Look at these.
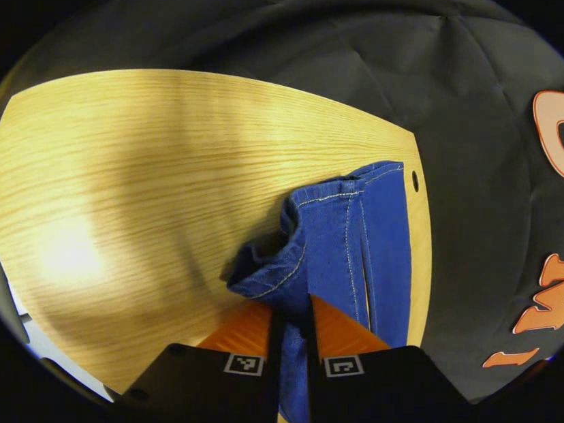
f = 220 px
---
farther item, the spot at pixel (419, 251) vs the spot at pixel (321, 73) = The spot at pixel (321, 73)
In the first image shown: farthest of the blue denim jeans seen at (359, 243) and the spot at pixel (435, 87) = The spot at pixel (435, 87)
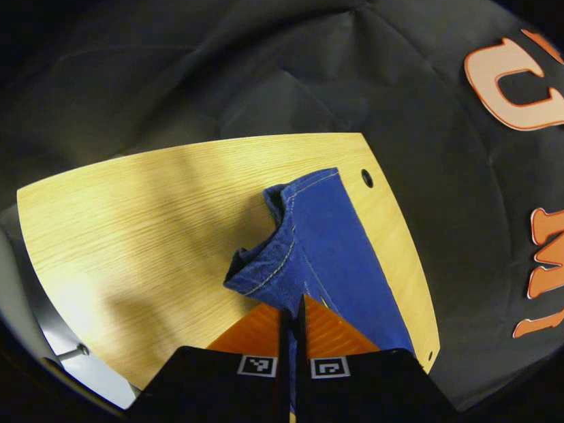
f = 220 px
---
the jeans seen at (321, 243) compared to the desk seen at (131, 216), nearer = The desk
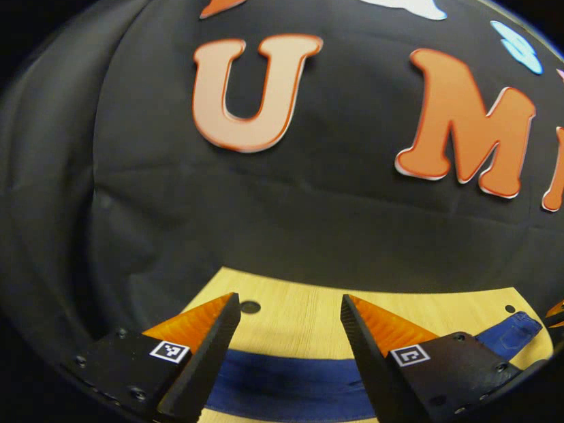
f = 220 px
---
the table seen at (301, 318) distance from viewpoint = 41.8 cm
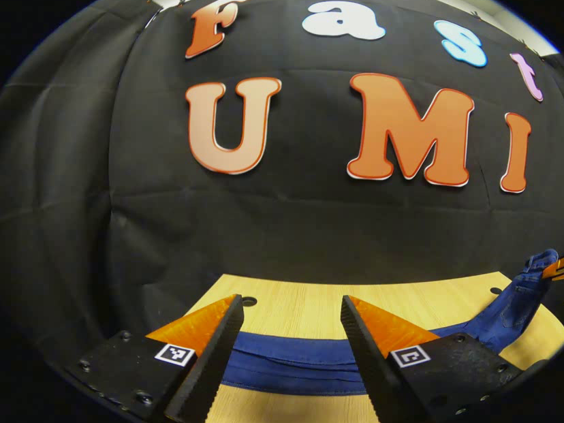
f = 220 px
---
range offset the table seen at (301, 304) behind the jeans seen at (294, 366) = 21.1 cm
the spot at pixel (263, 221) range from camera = 58.2 cm
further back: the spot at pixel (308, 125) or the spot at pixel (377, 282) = The spot at pixel (377, 282)
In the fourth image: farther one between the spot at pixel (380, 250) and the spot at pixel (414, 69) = The spot at pixel (380, 250)
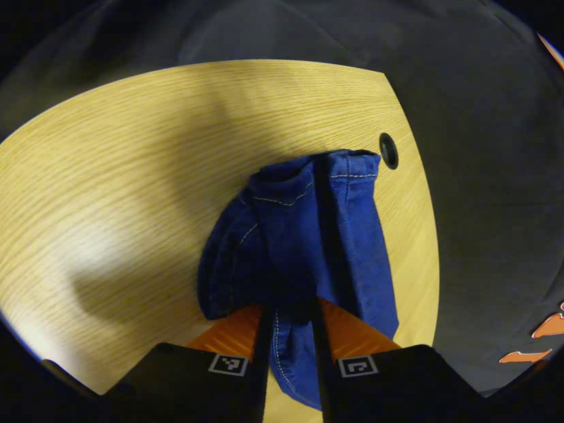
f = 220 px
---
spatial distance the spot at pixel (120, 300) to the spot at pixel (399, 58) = 49.0 cm
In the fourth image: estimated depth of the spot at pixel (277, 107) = 47.5 cm
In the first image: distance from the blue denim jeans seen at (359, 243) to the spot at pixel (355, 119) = 18.9 cm
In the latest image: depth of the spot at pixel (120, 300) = 8.2 cm
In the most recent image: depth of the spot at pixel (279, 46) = 25.6 cm
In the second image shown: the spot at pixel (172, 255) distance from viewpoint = 20.4 cm
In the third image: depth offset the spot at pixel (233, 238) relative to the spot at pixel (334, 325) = 11.1 cm
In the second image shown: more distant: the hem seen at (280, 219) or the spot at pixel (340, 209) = The spot at pixel (340, 209)
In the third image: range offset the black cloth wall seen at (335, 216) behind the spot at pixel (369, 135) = 8.9 cm
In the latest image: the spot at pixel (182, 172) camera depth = 11.5 cm
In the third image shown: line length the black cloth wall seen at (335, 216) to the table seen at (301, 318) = 26.3 cm
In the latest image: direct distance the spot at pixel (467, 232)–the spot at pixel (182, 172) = 49.3 cm
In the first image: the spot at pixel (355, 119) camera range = 26.2 cm
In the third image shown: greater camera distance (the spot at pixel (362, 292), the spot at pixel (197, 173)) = The spot at pixel (362, 292)
